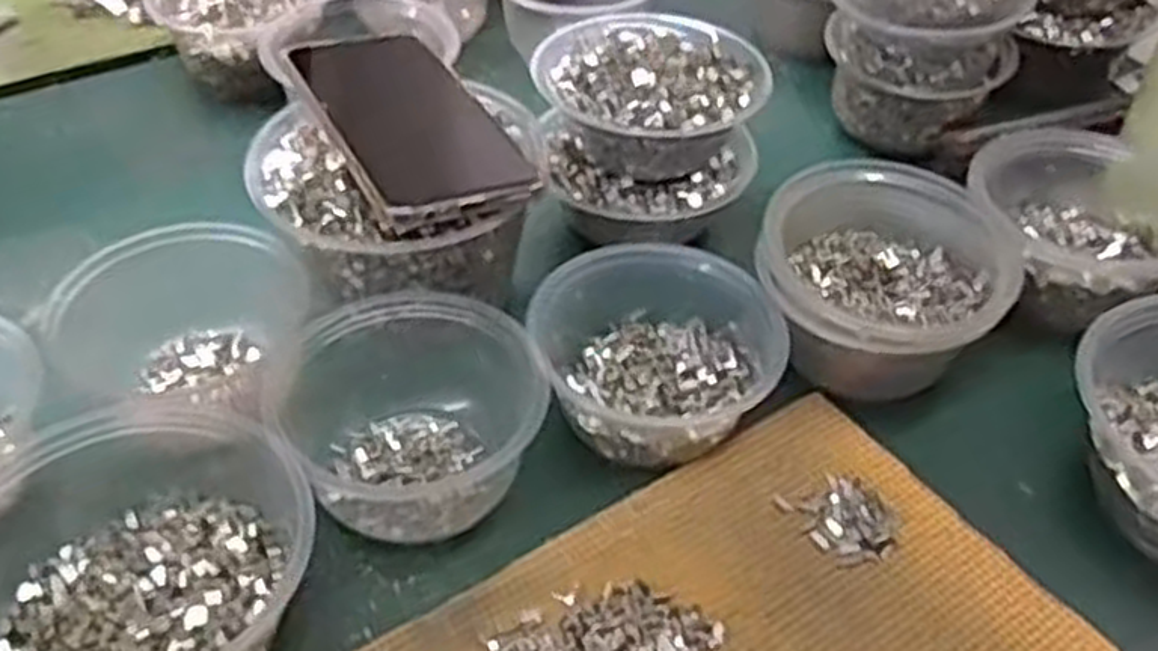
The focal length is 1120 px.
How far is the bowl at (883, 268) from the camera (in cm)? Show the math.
Endpoints: (755, 271), (1023, 271)
Actual span ≈ 12.8 cm
Span in pixels = 1023 - 755 = 268 px
Depth = focal length * actual span / span in pixels = 1120 * 12.8 / 268 = 53.5 cm
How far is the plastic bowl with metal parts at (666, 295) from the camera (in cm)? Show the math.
Endpoints: (529, 344), (789, 344)
Actual span ≈ 12.0 cm
Span in pixels = 789 - 529 = 260 px
Depth = focal length * actual span / span in pixels = 1120 * 12.0 / 260 = 51.7 cm
